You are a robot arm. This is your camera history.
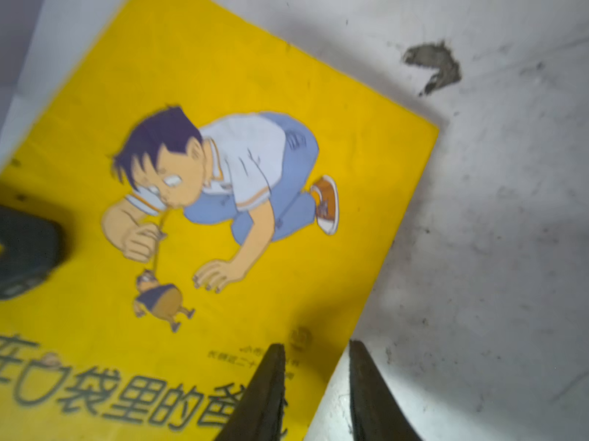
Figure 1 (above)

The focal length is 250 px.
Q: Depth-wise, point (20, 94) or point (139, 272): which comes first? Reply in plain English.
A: Should be point (139, 272).
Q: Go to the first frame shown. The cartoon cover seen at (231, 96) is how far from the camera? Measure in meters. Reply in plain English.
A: The depth is 0.109 meters.
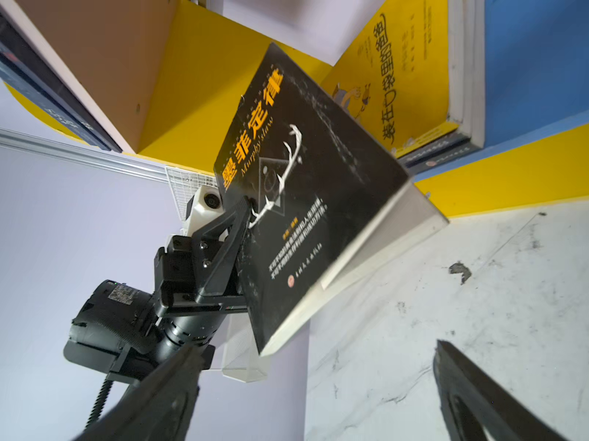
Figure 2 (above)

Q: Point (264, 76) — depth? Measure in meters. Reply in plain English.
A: That's 0.229 meters.
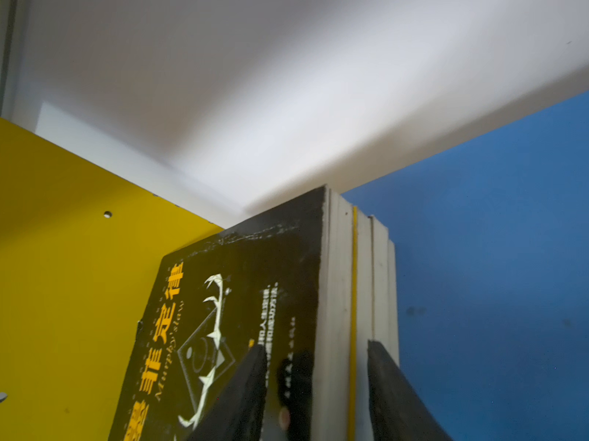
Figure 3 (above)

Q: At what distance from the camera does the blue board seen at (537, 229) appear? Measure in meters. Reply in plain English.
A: Looks like 0.100 meters.
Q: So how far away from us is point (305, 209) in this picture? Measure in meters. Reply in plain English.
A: Approximately 0.114 meters.
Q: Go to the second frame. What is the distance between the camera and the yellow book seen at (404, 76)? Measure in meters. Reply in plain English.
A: Looks like 0.187 meters.
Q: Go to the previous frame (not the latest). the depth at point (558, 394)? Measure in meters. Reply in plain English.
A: About 0.202 meters.
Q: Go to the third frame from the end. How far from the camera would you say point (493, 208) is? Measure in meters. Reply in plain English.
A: Its depth is about 0.105 meters.
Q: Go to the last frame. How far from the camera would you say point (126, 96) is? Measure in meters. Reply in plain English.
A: I'd estimate 0.218 meters.
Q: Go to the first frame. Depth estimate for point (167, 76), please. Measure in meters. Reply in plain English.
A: I'd estimate 0.107 meters.
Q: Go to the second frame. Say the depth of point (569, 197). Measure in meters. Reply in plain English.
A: Its depth is about 0.209 meters.
